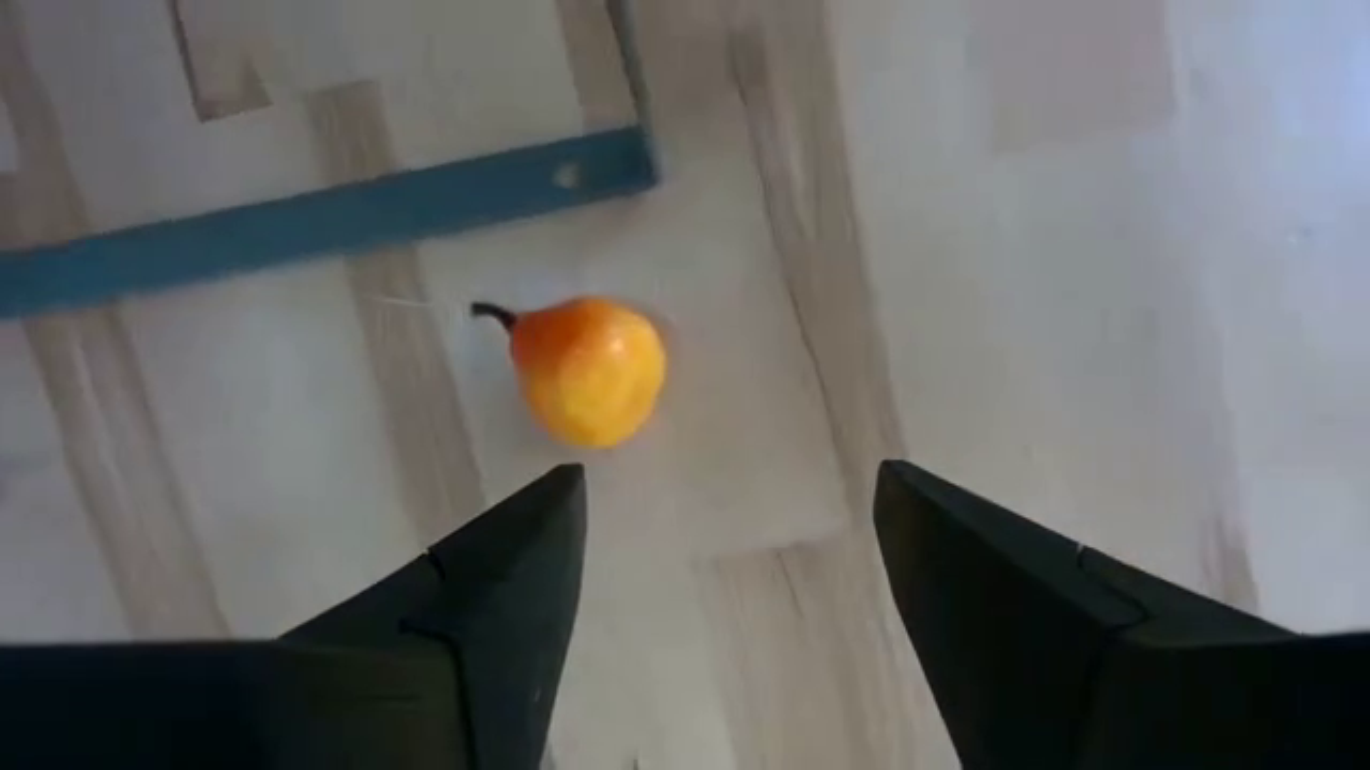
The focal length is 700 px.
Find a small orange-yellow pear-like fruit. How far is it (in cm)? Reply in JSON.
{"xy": [587, 368], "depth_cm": 13.7}
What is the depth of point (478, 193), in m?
0.16
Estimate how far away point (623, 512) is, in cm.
16.8
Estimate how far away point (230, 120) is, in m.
0.16
